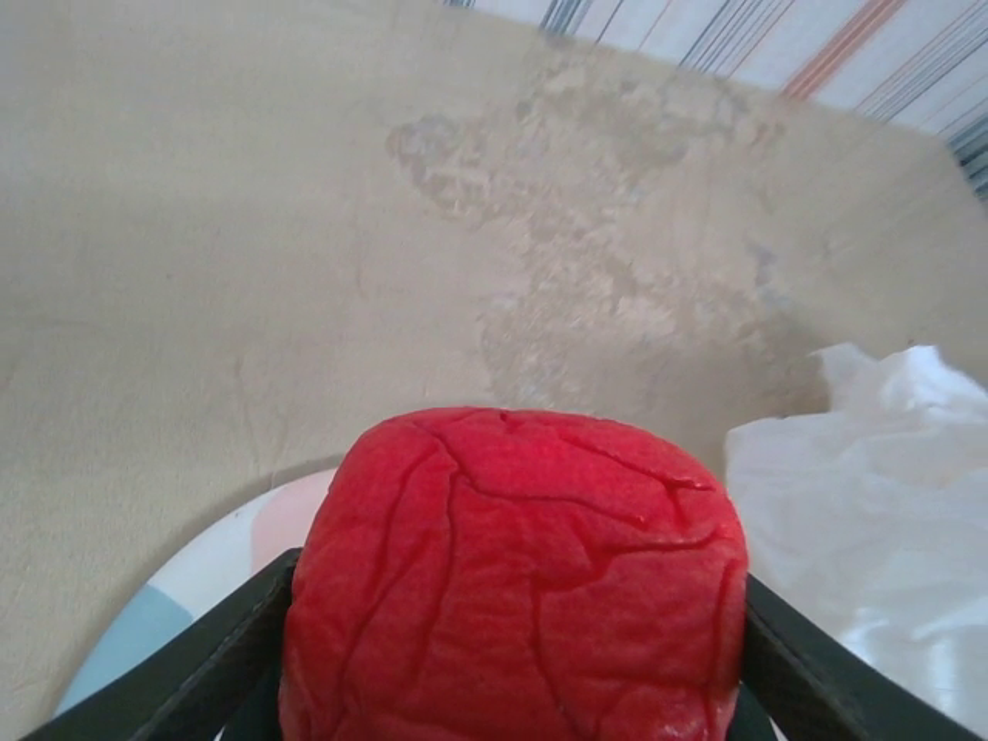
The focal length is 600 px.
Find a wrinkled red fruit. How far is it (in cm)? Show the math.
Pixel: (516, 575)
Opposite edges: (297, 575), (744, 575)
Apparent size = 744 - 297 = 447 px
True size ≈ 5.6 cm
Depth = focal length · true size / apparent size = 600 · 5.6 / 447 = 7.5 cm
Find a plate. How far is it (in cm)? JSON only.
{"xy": [272, 524], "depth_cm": 24.2}
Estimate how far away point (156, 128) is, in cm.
30.1
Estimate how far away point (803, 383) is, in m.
0.410
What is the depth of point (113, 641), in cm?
20.7
